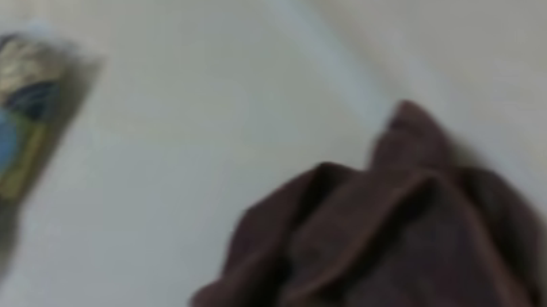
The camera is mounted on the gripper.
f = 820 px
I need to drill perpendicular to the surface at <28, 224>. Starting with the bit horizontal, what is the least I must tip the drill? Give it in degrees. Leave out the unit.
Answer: 90
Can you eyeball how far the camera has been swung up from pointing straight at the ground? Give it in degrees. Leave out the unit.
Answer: 16
